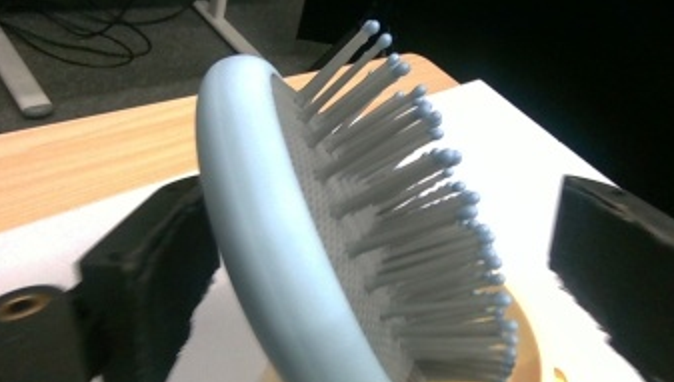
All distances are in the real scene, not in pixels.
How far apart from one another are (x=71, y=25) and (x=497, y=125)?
1493 millimetres

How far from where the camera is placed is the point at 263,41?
1732 millimetres

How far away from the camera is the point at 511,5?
3.831ft

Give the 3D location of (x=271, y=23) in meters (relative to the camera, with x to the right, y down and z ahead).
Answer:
(-0.285, -0.728, 1.855)

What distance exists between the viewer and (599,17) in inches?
38.27

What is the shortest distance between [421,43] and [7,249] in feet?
4.80

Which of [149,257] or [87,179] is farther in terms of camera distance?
[87,179]

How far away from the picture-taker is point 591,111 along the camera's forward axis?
1001 mm

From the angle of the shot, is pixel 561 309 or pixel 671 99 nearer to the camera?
pixel 561 309

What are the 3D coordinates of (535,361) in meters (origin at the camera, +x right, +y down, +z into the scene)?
(0.074, 0.064, 0.163)

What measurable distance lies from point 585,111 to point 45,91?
141.8 cm

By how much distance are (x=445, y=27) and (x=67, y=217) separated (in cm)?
136.2

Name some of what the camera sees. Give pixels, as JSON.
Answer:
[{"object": "brush", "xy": [325, 263]}]

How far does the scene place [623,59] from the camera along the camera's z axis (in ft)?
3.07

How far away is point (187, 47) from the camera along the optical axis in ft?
5.09

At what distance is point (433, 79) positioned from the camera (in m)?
0.55

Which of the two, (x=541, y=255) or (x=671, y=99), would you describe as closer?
(x=541, y=255)

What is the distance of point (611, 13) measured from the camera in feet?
3.11
